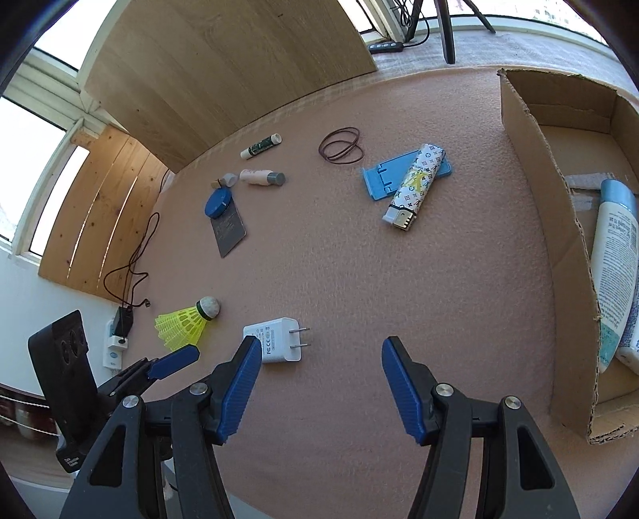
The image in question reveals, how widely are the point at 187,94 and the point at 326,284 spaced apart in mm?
461

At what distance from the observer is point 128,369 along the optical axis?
0.610ft

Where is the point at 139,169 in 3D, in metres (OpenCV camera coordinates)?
(-0.513, -0.307, 0.511)

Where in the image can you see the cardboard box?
[559, 255]

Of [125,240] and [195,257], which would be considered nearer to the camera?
[195,257]

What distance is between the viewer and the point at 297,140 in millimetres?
292

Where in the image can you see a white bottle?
(611,260)

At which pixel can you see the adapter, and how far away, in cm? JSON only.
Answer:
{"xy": [276, 339], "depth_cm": 19.0}

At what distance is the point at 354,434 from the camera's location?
157 millimetres

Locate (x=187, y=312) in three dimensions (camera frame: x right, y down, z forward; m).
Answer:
(-0.152, 0.041, 0.251)

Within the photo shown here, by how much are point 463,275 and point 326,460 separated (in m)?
0.18

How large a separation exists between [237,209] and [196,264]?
10.2 centimetres

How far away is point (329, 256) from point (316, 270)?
16mm

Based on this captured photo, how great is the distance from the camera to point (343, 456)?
0.507ft

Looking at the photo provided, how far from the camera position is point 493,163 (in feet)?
0.51

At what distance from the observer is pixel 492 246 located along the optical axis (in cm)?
14.5

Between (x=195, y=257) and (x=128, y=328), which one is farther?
(x=128, y=328)

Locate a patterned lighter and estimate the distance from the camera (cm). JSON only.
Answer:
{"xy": [415, 187], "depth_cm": 17.5}

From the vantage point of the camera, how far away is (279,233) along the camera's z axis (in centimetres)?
25.4

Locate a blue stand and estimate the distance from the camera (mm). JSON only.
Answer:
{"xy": [383, 179], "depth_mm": 203}

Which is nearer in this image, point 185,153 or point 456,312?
point 456,312

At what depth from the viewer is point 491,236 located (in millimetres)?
147
